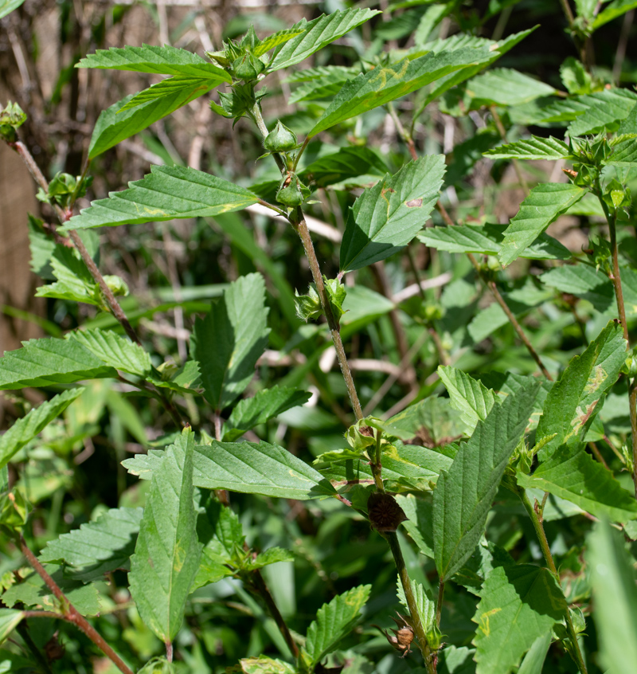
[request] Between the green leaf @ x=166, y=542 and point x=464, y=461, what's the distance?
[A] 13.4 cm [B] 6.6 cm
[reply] B
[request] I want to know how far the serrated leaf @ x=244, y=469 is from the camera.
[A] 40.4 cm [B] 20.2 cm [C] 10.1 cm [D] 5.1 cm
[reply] B
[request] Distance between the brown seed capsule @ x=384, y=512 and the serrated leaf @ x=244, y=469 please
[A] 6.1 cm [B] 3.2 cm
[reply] B
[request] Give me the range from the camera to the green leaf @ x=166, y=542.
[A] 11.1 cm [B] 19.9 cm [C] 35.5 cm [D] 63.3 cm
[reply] B
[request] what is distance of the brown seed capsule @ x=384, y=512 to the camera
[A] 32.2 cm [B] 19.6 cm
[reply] B
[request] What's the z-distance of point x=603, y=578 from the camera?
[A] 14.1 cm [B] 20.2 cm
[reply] A
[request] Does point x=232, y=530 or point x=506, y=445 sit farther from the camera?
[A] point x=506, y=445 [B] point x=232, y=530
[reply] B
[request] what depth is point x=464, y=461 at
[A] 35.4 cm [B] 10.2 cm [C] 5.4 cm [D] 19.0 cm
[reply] D
